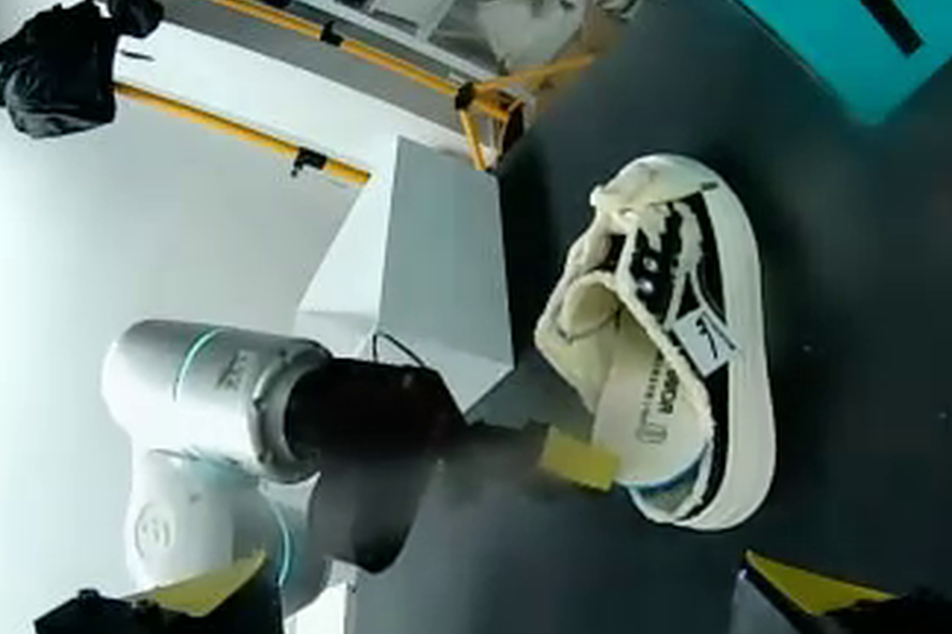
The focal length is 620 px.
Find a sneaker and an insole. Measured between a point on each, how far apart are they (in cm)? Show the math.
Sneaker: pixel (674, 306), depth ≈ 32.0 cm
Insole: pixel (647, 424), depth ≈ 32.6 cm
Gap in the image plane ≈ 6.4 cm
Depth gap = 32.6 - 32.0 = 0.6 cm
Distance = √(gap in the image plane² + depth gap²) = √(6.4² + 0.6²) = 6.4 cm
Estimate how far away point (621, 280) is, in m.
0.314
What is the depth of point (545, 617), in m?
0.443
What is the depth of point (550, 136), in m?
0.675
